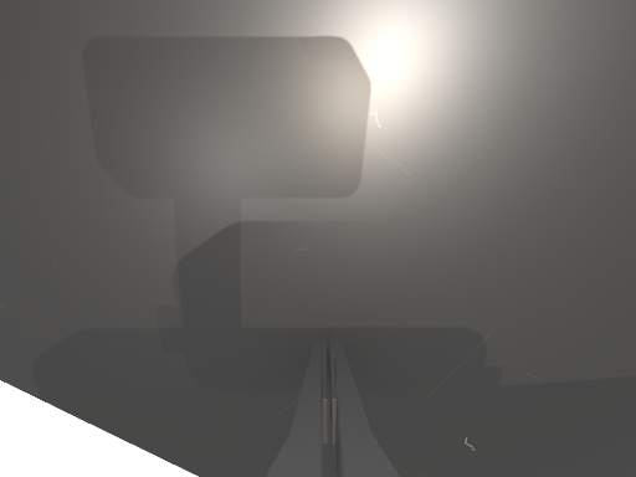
the surface at (x=543, y=86) depth from viewpoint: 7.4 centimeters.
the surface at (x=175, y=71) z distance from camera: 7.3 centimeters.
the surface at (x=492, y=142) depth: 7.8 centimeters.
the surface at (x=501, y=44) / the surface at (x=309, y=128) distance: 4.1 centimeters.
proximity winner the surface at (x=32, y=452) vs the surface at (x=309, y=128): The surface at (x=309, y=128).
